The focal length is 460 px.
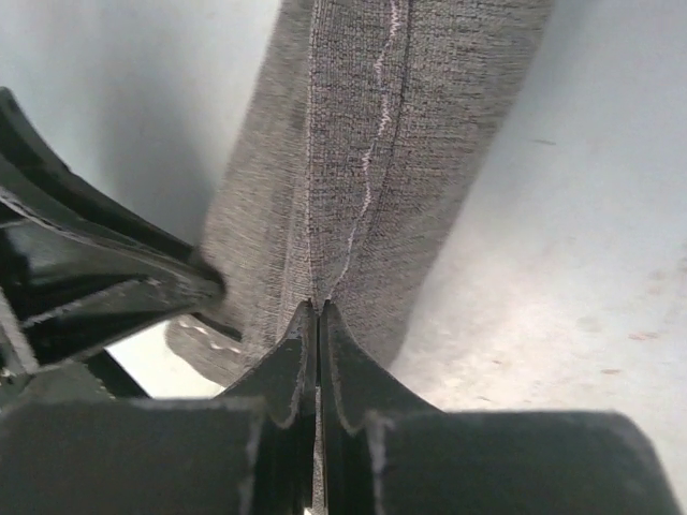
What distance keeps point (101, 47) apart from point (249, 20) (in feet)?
0.27

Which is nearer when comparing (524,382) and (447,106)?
(447,106)

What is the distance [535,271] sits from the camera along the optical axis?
179mm

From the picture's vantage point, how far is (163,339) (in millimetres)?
265

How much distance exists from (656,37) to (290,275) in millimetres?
148

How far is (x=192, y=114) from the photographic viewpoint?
0.21m

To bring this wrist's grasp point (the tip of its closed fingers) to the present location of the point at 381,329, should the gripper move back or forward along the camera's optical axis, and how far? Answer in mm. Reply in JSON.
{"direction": "forward", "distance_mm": 45}

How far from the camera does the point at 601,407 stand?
0.619 ft

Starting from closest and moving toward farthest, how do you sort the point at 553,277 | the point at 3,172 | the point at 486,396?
the point at 3,172
the point at 553,277
the point at 486,396

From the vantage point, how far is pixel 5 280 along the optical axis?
161 mm

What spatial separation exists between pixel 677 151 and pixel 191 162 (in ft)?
0.63

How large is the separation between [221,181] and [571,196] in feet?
0.46

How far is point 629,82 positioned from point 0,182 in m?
0.21

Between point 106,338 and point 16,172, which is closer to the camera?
point 16,172

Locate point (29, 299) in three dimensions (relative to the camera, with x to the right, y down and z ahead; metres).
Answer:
(-0.122, 0.016, 0.172)

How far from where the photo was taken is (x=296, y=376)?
0.283 feet

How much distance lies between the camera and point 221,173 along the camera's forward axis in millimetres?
212

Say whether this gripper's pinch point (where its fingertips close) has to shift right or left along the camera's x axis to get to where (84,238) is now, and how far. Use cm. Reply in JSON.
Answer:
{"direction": "left", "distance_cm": 9.0}

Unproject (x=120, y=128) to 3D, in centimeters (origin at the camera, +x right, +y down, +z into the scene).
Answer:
(-11.1, -6.4, 22.4)

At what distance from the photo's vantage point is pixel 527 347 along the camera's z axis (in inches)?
7.51

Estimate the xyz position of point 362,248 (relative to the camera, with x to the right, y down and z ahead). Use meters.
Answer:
(0.006, -0.003, 0.166)

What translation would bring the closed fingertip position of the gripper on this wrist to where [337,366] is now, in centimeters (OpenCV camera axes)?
(0.7, 0.4, -5.8)

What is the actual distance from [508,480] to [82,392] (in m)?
0.35

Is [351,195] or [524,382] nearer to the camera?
[351,195]

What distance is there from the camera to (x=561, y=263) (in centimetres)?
17.5

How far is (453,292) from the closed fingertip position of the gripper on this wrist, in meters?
0.07

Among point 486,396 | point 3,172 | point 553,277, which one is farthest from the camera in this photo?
point 486,396
